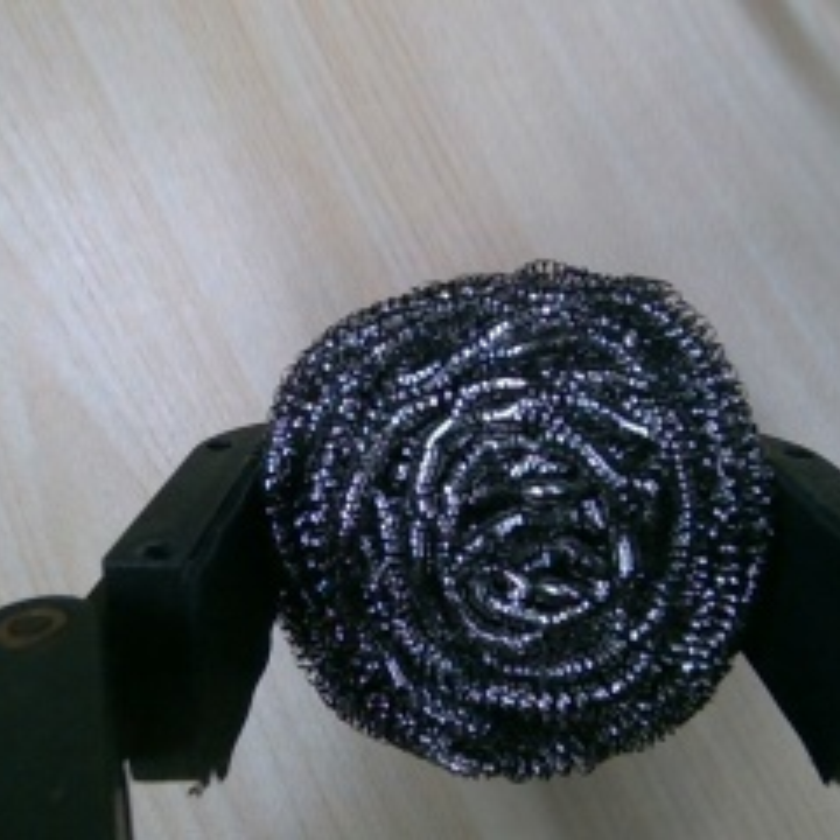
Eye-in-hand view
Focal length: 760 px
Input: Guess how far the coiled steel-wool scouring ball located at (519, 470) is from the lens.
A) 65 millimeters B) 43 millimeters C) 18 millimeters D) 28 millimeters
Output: A
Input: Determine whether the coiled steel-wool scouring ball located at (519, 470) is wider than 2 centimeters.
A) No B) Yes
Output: B
